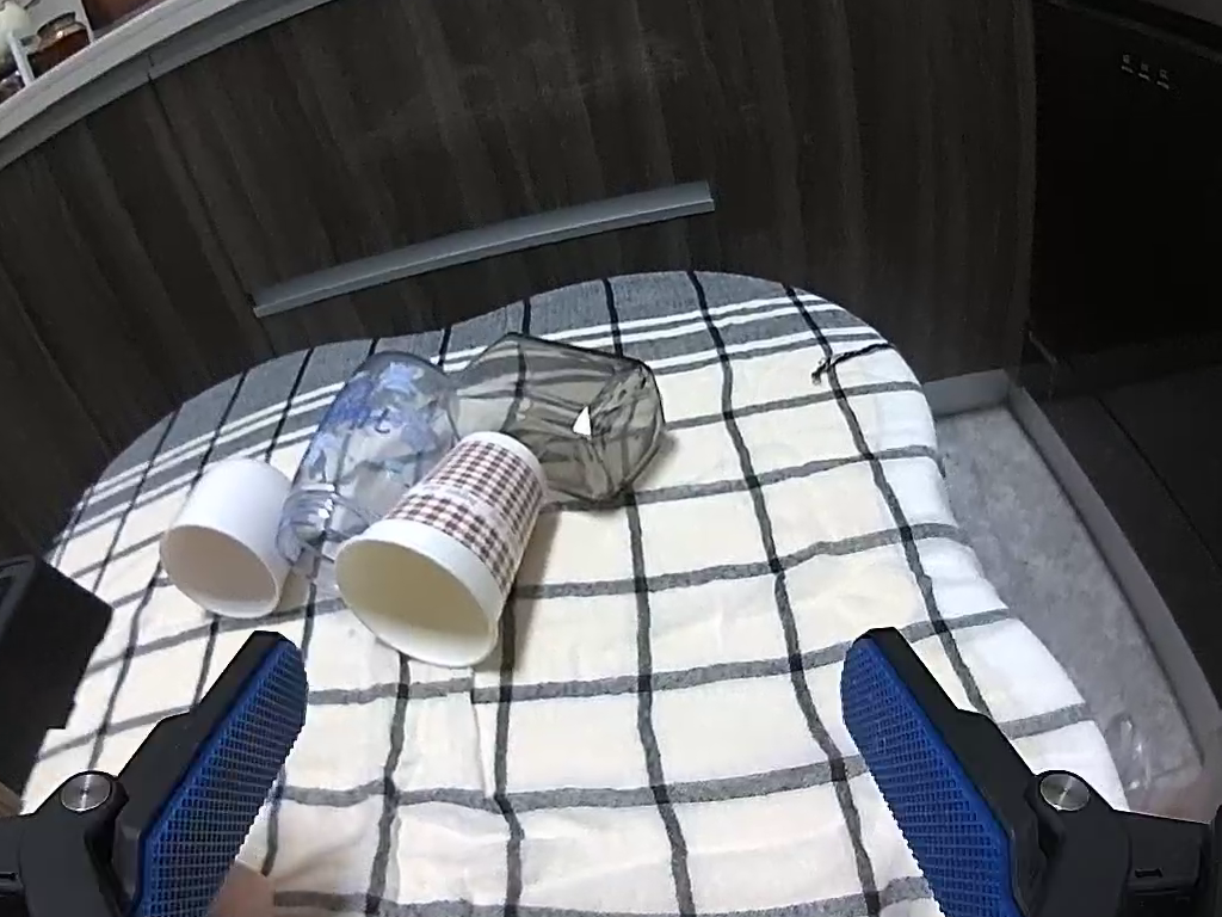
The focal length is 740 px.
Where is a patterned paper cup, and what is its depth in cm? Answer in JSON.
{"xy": [426, 578], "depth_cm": 28.1}
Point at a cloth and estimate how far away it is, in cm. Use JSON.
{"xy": [605, 886], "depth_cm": 21.5}
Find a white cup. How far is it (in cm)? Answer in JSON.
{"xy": [220, 557], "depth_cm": 33.2}
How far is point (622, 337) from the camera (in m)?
0.478
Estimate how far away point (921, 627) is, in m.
0.261
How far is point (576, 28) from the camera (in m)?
0.683
